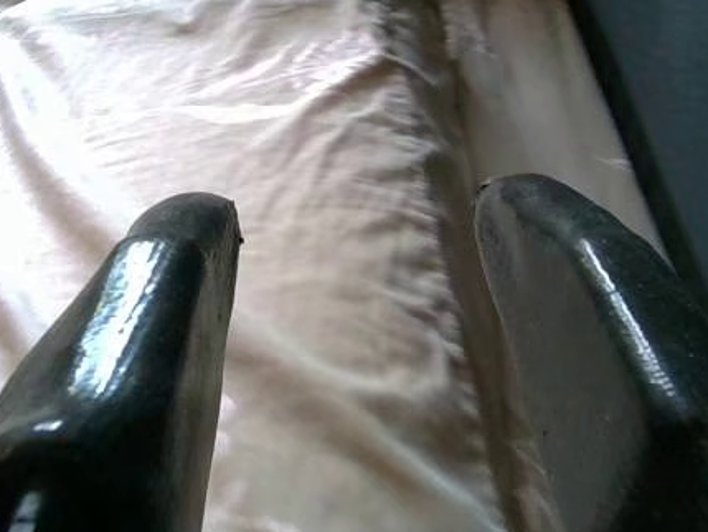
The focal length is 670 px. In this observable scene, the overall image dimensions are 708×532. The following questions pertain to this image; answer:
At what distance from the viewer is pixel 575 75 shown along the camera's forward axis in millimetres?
596

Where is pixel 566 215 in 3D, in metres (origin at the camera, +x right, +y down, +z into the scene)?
(0.025, -0.006, 0.078)

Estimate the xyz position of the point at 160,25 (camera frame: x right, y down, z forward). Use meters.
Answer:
(-0.144, -0.178, 0.482)

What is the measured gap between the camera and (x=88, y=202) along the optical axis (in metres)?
0.349

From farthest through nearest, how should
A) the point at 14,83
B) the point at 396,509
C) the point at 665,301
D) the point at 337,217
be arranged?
the point at 14,83, the point at 337,217, the point at 396,509, the point at 665,301

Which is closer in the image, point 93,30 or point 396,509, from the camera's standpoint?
point 396,509

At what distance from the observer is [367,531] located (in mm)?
224

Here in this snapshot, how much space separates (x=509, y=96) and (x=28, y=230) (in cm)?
40.3

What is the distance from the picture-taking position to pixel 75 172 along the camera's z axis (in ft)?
1.217

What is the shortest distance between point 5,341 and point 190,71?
21.6 centimetres

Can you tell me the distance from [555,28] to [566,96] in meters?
0.109

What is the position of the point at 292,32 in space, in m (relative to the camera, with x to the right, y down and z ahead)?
(-0.041, -0.157, 0.438)

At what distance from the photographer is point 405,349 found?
276 mm

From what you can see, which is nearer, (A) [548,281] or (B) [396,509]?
(A) [548,281]

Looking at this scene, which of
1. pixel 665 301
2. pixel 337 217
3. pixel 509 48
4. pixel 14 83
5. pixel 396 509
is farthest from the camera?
pixel 509 48

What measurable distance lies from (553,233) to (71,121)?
1.322ft

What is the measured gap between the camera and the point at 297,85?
40.2 centimetres

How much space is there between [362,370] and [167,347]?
0.203m

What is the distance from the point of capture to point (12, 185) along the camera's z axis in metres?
0.382

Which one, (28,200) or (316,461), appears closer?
(316,461)

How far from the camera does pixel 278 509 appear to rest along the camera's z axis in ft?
0.747

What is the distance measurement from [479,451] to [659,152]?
0.303 m

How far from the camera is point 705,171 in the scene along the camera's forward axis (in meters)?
0.391
